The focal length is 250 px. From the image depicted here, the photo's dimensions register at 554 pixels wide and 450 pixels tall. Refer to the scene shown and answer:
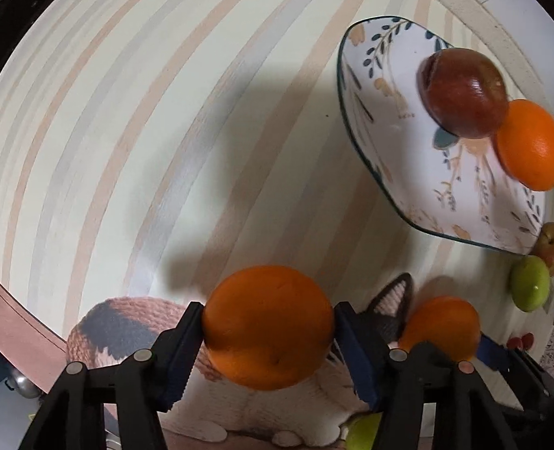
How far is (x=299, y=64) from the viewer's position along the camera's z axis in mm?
138

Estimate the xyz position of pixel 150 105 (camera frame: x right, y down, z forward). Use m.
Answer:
(-0.076, -0.074, 0.125)

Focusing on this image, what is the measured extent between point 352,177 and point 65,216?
18.5 cm

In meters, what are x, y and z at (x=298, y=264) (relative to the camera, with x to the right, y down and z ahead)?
(0.012, 0.023, 0.141)

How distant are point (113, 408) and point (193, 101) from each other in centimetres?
23.3

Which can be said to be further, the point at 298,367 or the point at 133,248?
the point at 133,248

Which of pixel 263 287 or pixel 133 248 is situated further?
pixel 133 248

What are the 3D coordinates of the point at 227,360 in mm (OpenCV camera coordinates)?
(-20, 56, 90)

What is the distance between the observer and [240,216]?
5.35 inches

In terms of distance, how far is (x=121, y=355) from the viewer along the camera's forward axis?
126 mm

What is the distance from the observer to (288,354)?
89 millimetres

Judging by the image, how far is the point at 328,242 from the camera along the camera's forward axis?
144mm

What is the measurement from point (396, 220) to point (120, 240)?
0.566ft

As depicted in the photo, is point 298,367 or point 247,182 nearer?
point 298,367

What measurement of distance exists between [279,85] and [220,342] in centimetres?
14.3

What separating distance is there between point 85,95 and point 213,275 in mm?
154

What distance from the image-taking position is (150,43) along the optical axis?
122mm

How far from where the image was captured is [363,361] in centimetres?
7.2

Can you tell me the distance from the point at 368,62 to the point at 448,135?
82mm

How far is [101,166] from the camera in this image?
0.122 m

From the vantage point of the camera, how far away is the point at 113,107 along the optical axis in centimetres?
12.1
